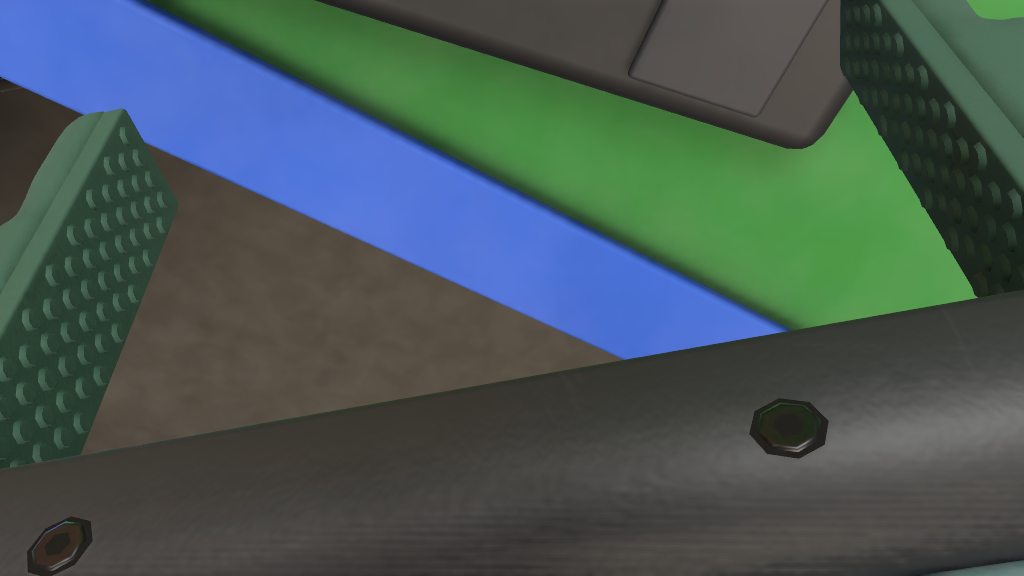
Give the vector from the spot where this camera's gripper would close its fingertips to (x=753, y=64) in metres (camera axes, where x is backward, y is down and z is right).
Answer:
(-0.070, -0.020, 0.061)

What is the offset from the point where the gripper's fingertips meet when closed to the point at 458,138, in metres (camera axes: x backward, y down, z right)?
(-0.102, -0.008, -0.009)

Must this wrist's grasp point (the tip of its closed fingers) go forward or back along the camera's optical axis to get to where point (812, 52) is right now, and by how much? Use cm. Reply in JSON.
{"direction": "forward", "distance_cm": 7.1}

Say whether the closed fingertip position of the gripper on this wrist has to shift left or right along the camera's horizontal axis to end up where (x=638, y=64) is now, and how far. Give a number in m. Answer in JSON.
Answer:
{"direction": "right", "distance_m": 0.034}

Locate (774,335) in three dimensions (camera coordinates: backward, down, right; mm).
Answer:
(-66, 3, 18)

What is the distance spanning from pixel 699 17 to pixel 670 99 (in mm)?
23

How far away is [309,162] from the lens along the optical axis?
0.806 ft

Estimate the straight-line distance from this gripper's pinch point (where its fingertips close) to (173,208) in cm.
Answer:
5.6

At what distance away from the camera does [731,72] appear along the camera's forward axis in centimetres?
22.0

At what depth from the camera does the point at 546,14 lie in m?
0.213

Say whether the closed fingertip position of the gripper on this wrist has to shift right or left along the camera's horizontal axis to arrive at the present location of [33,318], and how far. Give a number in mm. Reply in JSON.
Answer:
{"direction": "left", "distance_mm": 54}

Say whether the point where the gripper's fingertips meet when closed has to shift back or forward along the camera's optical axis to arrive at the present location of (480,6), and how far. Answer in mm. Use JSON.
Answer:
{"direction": "forward", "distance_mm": 62}

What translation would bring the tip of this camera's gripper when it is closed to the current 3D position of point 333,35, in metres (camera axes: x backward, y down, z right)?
(-0.082, -0.030, -0.039)

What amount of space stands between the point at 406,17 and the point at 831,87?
4.02 inches

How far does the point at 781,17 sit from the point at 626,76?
37mm

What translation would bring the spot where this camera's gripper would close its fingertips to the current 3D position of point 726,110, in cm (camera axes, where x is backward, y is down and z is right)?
(-8.1, -1.1, 5.7)

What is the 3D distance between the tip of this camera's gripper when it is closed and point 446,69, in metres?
0.093

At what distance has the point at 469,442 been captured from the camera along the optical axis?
65 millimetres

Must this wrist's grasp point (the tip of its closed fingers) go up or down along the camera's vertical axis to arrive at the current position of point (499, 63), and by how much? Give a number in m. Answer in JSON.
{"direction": "up", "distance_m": 0.025}

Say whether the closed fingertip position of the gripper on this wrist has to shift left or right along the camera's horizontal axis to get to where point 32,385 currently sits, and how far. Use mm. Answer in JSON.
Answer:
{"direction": "left", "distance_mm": 52}
